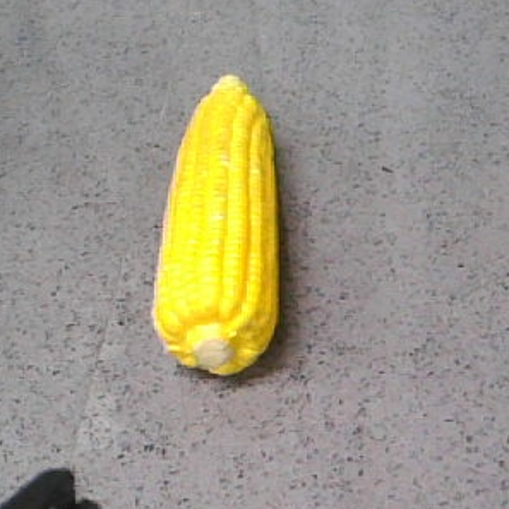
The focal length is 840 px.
- the bright yellow corn cob seen at (x=216, y=299) depth estimate: 31 cm
- the bright yellow corn cob seen at (x=216, y=299) width across: 5 cm
